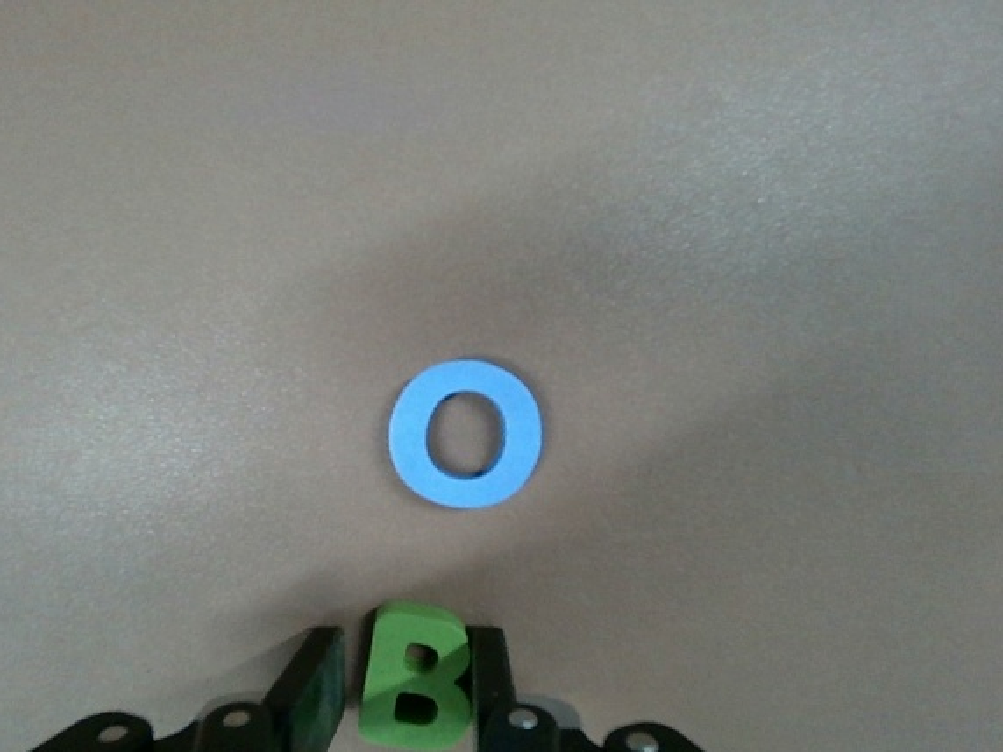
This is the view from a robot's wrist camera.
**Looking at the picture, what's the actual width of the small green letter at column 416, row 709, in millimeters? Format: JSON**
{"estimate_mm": 20}

